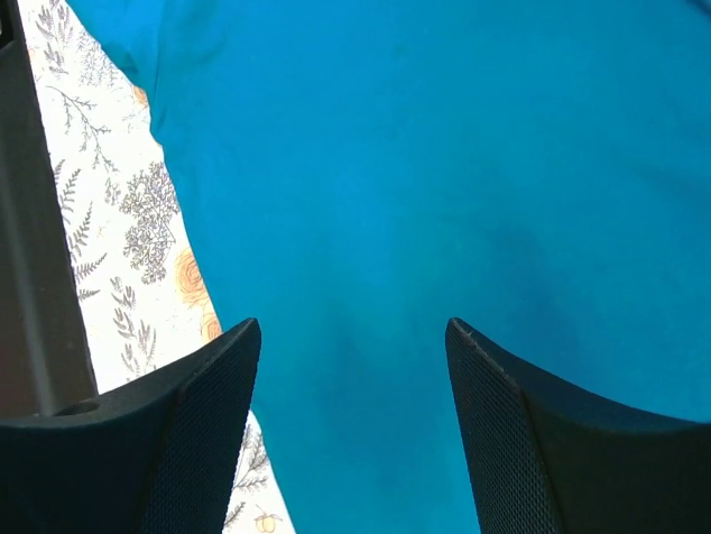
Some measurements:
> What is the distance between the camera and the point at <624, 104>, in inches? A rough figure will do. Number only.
8
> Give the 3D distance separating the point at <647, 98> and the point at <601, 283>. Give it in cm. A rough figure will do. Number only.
9
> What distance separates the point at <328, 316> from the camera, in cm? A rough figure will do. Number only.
25
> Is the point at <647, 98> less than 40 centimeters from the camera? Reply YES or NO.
YES
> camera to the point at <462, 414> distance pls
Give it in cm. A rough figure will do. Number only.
13
